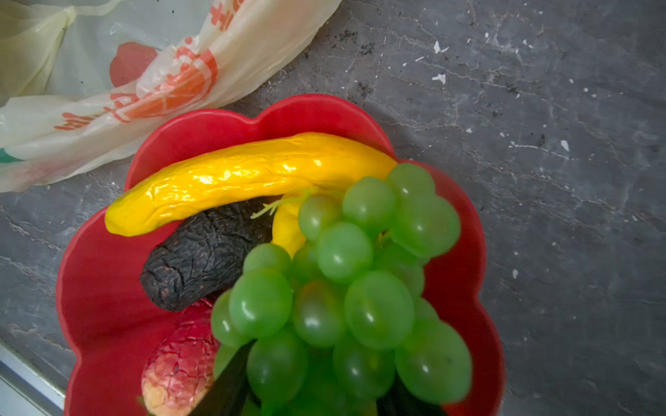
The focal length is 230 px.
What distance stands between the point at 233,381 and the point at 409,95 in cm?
20.7

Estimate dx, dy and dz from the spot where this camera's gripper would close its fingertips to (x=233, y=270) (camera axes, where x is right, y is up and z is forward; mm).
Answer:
(-48, 17, 40)

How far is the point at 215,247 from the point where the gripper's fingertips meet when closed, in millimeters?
74

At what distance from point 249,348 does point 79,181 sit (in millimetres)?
213

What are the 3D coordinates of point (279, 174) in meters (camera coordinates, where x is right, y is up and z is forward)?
(-0.019, 0.015, 0.112)

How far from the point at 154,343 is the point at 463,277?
20.5 centimetres

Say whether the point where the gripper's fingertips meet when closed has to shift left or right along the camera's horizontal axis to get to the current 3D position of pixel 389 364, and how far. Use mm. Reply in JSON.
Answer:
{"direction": "right", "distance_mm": 22}

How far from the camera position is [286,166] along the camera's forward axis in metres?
0.111

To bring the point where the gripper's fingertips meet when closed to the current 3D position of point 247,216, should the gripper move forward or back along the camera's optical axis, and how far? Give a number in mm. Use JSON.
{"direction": "forward", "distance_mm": 43}

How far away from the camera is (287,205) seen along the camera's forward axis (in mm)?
120

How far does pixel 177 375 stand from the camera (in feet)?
0.424

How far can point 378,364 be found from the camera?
0.223 feet

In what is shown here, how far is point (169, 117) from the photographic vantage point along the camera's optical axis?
5.43 inches

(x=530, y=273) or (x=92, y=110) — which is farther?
(x=530, y=273)

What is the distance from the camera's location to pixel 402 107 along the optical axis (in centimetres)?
19.0

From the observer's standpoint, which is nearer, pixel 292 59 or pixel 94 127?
pixel 94 127

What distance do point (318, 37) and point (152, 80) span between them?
13.3cm

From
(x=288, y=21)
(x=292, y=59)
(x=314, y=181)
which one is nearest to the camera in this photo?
(x=314, y=181)

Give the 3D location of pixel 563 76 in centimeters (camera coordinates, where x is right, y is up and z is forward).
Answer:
(20.0, 10.2, 19.1)

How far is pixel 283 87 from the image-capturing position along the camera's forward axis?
192mm

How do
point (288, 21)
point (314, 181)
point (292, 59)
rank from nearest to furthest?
point (314, 181) → point (288, 21) → point (292, 59)

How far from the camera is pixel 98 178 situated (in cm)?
18.9

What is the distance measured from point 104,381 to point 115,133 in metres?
0.137

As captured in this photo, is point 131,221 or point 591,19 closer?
point 131,221

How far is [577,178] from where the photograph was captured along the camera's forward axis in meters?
0.187

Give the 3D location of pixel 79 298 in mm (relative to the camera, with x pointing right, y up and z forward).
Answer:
(-143, -51, 140)

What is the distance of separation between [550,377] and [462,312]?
118 mm
